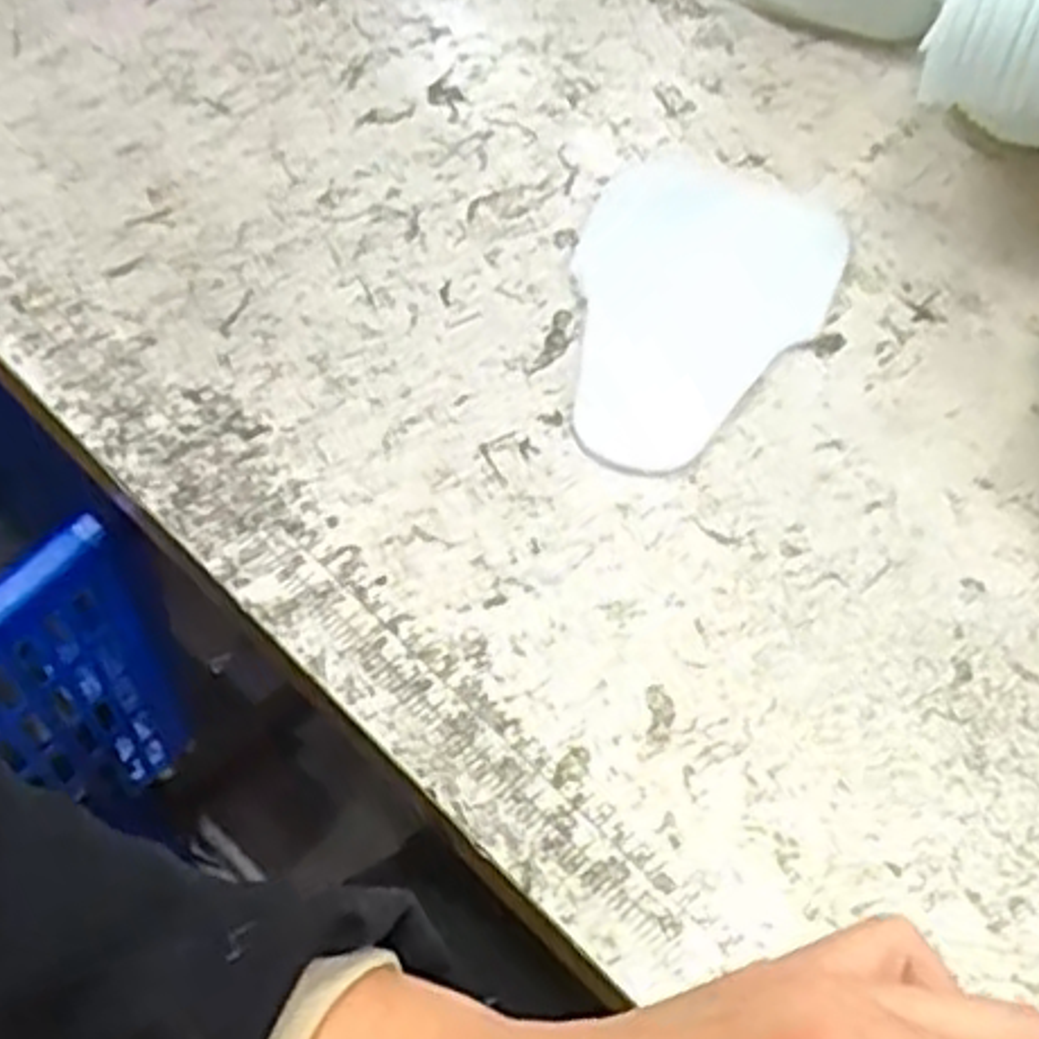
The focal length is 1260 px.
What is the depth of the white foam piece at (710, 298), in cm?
55.6
